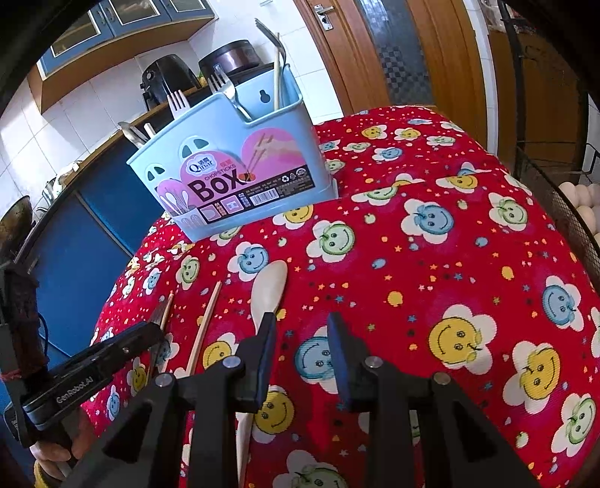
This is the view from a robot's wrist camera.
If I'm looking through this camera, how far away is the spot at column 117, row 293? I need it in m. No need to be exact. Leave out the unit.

0.28

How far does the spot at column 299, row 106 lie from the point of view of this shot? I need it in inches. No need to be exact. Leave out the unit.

6

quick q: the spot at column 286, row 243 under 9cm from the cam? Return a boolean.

False

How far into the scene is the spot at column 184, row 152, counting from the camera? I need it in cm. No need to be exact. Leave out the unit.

17

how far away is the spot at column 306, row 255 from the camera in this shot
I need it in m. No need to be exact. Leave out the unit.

0.17

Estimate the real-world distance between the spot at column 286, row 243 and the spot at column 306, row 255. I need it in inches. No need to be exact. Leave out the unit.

1

